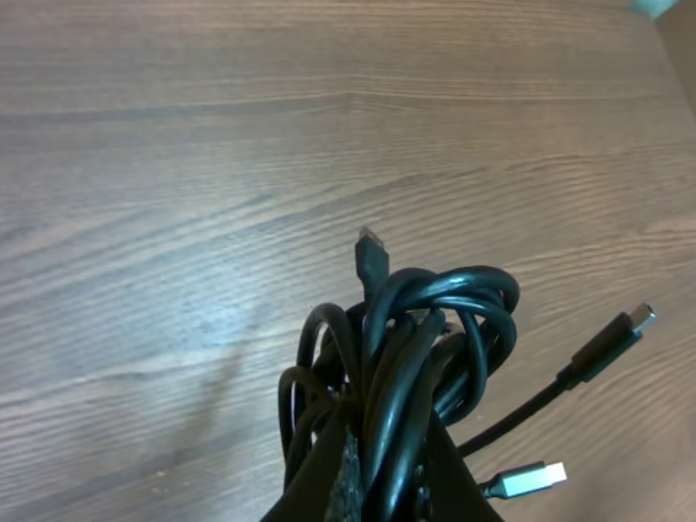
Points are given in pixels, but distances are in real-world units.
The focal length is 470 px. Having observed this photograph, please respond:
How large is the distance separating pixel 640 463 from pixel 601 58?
588 mm

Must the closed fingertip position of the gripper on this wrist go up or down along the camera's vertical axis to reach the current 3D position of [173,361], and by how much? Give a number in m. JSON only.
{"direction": "down", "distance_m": 0.045}

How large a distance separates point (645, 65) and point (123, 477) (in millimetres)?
908

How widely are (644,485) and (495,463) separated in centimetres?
21.4

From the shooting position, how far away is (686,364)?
0.589 metres

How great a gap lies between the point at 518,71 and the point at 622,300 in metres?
0.336

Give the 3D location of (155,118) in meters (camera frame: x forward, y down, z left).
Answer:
(0.430, -0.125, 0.167)

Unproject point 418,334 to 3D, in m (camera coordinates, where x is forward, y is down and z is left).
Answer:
(0.096, 0.015, -0.015)

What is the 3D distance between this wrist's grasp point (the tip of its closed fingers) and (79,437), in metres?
0.334

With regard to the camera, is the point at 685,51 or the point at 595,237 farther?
the point at 685,51

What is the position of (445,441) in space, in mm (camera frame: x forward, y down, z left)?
(74, 29, -16)

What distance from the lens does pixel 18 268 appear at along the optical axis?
365mm

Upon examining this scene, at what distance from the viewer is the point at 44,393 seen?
0.349 m

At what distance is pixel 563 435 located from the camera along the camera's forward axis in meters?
0.489

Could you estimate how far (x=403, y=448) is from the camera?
79 mm

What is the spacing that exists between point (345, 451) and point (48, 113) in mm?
432

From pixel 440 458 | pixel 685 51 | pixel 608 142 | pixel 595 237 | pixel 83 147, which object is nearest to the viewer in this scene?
pixel 440 458

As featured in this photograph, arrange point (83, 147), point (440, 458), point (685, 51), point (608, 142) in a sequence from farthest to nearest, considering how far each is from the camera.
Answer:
point (685, 51) → point (608, 142) → point (83, 147) → point (440, 458)

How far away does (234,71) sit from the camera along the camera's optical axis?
46.9 cm

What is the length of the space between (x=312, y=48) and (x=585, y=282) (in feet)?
1.384

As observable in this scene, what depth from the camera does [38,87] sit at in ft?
1.324

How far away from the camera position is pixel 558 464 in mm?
432

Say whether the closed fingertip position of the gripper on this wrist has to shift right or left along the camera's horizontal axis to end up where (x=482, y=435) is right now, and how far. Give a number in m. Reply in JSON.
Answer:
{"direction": "right", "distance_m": 0.120}

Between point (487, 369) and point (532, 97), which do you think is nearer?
point (487, 369)

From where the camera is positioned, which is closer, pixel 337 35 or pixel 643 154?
pixel 337 35

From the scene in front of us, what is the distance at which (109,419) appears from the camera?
358 mm

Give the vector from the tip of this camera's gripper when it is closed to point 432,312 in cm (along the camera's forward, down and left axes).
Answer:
(1.0, -2.2, -1.1)
